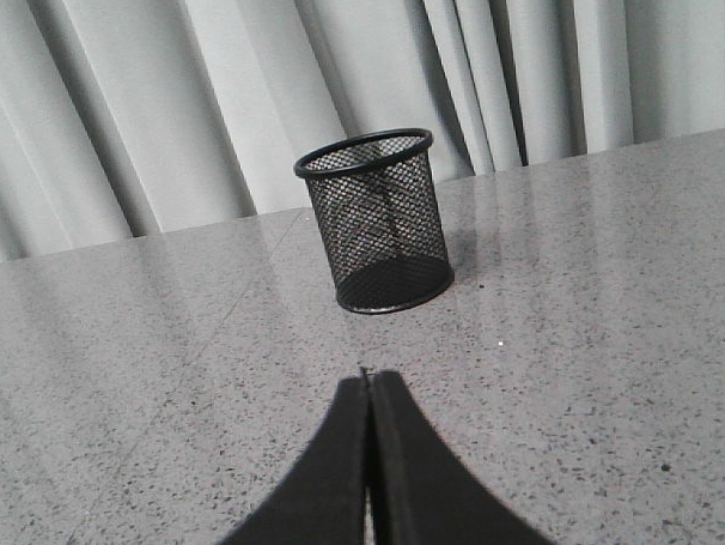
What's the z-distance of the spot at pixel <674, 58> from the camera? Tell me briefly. Depth: 55.2 cm.
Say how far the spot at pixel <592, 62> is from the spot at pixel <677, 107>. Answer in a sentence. It comes to 10.2 cm.
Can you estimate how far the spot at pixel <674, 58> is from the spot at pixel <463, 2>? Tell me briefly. Roughly 20.8 cm in a straight line.
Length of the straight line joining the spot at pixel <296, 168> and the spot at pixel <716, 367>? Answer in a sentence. My estimate is 24.2 cm.
